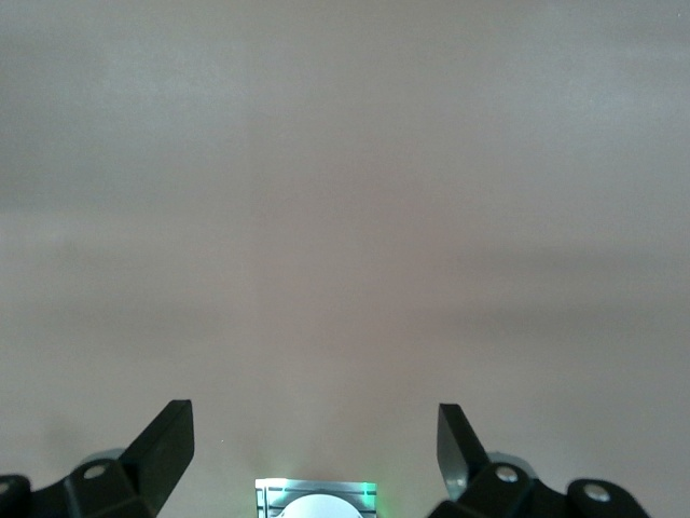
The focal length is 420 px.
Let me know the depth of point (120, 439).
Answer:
25.7in
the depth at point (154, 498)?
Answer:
4.7in
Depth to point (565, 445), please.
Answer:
24.5in
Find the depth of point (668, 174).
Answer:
20.6in
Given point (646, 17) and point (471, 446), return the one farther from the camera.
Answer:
point (646, 17)
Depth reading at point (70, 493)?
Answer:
3.9in
